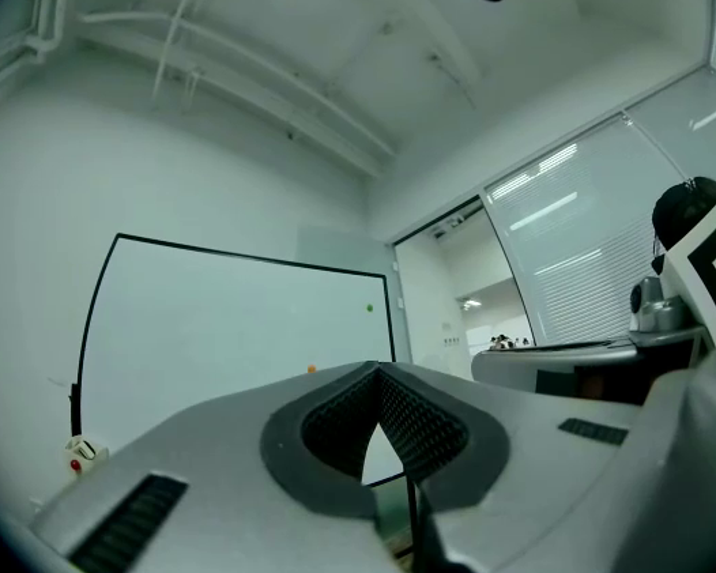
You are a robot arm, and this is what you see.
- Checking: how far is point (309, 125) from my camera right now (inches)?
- 63.7in
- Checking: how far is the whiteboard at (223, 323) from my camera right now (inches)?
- 25.7in
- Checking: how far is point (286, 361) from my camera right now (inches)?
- 27.6in
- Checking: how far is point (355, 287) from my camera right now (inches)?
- 36.6in
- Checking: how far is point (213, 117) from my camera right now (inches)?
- 49.3in
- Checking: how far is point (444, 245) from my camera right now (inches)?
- 139.9in
